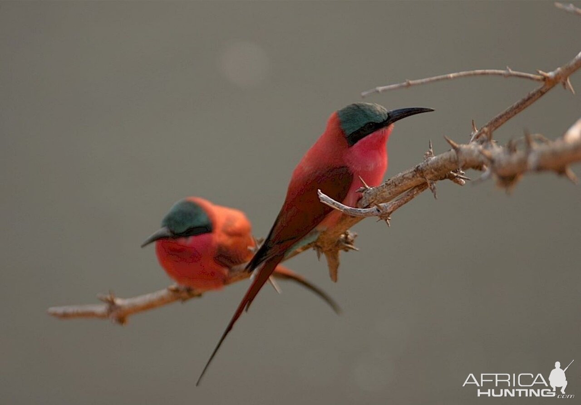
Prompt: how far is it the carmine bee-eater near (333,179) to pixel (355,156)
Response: 2.9 cm

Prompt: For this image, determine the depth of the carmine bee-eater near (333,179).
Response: 79.4 cm

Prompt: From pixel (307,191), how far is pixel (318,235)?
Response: 3.9 cm

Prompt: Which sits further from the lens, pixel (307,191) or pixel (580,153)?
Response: pixel (307,191)

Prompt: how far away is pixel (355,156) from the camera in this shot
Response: 80.3 cm

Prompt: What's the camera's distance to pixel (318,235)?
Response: 80.4 cm

